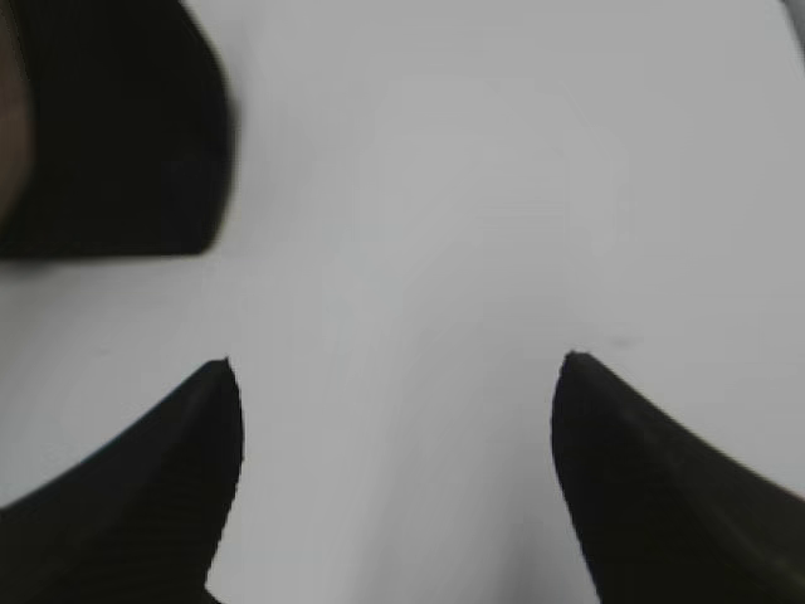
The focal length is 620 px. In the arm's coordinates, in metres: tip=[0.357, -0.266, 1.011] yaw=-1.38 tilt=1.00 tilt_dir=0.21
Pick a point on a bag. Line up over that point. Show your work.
Bag: pixel (112, 125)
Where the gripper would land: (404, 578)
Offset right in the image: about -0.158 m
Offset up in the image: about 0.218 m
Image right, in the arm's axes = (cos(yaw), sin(yaw)) = (cos(-1.38), sin(-1.38)) = (0.190, -0.982)
Image up, in the arm's axes = (-sin(yaw), cos(yaw)) = (0.982, 0.190)
Move = offset right * image right + offset up * image up = -0.158 * (0.190, -0.982) + 0.218 * (0.982, 0.190) = (0.184, 0.197) m
Goal = tip + move = (0.357, -0.266) + (0.184, 0.197) = (0.541, -0.069) m
Length of the move = sqrt(0.184^2 + 0.197^2) = 0.270 m
Already lined up (within 0.02 m)? 0.270 >= 0.02, so no
